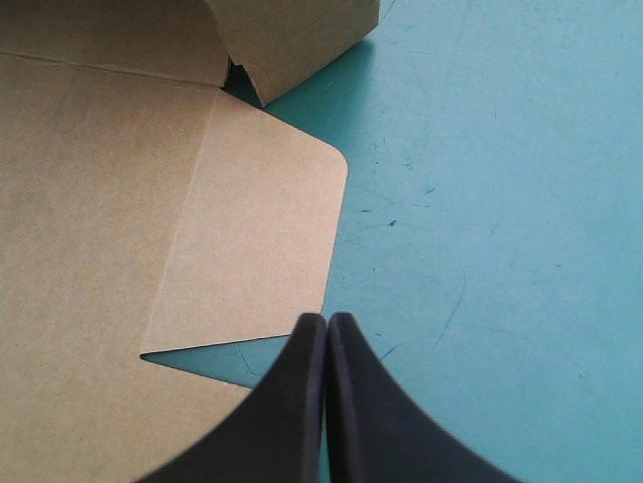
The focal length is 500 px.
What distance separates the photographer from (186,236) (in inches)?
12.11

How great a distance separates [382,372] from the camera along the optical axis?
92mm

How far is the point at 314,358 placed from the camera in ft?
0.31

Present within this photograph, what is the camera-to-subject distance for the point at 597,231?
1.013 feet

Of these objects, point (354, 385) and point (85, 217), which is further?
point (85, 217)

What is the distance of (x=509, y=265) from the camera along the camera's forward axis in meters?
0.30

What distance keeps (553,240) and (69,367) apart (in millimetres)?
295

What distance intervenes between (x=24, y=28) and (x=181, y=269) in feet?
0.70

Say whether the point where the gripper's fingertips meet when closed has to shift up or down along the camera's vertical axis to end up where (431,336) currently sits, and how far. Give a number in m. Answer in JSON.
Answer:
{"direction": "down", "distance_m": 0.037}

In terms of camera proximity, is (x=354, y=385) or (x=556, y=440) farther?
(x=556, y=440)

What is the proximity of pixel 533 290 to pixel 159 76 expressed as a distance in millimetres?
279

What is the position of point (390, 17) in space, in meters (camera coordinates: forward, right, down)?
(0.358, 0.050, -0.144)

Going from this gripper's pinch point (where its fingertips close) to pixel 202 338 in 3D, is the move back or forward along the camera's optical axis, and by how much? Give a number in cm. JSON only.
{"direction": "forward", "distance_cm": 16.6}

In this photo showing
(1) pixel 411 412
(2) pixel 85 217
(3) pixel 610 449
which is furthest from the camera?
(2) pixel 85 217

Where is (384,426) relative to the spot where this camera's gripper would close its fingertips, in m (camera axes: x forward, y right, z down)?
(-0.049, 0.008, -0.002)

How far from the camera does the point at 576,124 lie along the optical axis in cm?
33.1

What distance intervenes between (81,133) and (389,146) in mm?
202

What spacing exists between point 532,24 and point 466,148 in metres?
0.11

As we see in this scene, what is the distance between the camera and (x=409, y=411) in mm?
79

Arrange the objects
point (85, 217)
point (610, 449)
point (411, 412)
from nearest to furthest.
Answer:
point (411, 412), point (610, 449), point (85, 217)

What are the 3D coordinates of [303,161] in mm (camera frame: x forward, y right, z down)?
(323, -11, -37)

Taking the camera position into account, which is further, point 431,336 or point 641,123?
point 641,123

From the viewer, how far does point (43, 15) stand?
0.36m

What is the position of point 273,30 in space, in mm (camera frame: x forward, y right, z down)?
(269, -25, -101)

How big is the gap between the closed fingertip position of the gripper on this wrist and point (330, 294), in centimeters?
17.5

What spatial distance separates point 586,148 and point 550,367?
14.3 cm

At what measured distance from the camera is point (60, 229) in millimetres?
309
